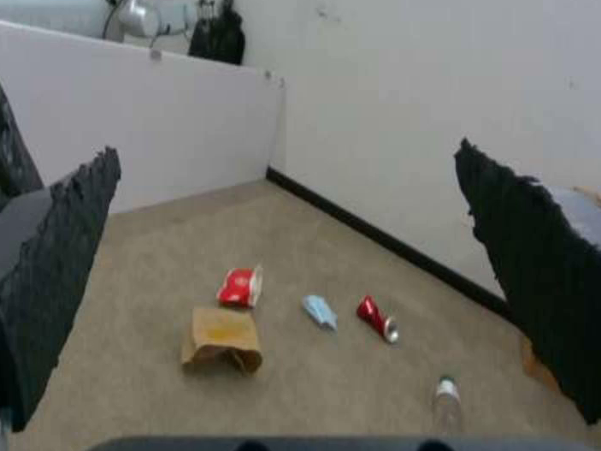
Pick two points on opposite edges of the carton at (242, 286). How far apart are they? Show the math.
Real span ≈ 10.6 cm
Edges: (221, 285), (260, 288)
Apparent span = sqrt((260 - 221)^2 + (288 - 285)^2) = 39 px
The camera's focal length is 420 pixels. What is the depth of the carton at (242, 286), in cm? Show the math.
Depth = focal length * real span / apparent span = 420 * 10.6 / 39 = 114.2 cm
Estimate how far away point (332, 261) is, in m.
1.519
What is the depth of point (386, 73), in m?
1.779
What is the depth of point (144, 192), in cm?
138.3
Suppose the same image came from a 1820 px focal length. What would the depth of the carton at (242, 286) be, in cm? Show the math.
Depth = focal length * real span / apparent span = 1820 * 10.6 / 39 = 494.7 cm
